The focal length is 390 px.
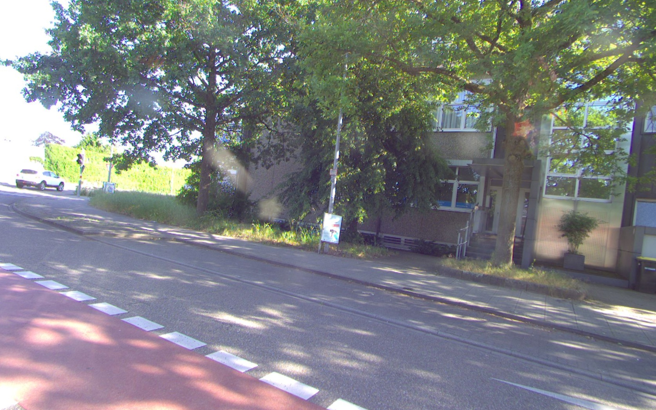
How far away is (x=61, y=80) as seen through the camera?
12.4 m

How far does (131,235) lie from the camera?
37.3 ft

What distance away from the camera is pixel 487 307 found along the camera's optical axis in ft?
24.6

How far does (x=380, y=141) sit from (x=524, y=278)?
23.2 feet

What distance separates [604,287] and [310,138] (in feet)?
35.7

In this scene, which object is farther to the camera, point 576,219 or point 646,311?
point 576,219

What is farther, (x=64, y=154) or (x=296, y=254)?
(x=64, y=154)

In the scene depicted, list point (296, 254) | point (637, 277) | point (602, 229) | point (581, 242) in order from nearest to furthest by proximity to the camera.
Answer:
point (296, 254)
point (637, 277)
point (581, 242)
point (602, 229)

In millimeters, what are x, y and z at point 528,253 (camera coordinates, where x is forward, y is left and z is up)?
(14310, -7296, -1726)

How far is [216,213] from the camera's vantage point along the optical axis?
1752 cm

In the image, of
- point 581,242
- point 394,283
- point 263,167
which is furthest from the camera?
point 263,167

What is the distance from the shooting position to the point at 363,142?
14077 mm

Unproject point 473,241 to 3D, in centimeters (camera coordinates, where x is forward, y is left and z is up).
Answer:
(1640, -612, -146)

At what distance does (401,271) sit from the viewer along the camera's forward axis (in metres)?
10.4

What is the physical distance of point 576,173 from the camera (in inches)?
659

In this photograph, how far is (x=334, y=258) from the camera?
11537 mm

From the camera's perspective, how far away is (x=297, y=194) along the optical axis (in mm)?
15108

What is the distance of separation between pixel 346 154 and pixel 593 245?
11.0 m

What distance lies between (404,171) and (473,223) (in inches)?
161

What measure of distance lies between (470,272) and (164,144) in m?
15.7

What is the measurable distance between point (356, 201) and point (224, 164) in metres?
14.8

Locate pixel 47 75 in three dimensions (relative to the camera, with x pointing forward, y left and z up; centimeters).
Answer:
(1204, 887, 393)
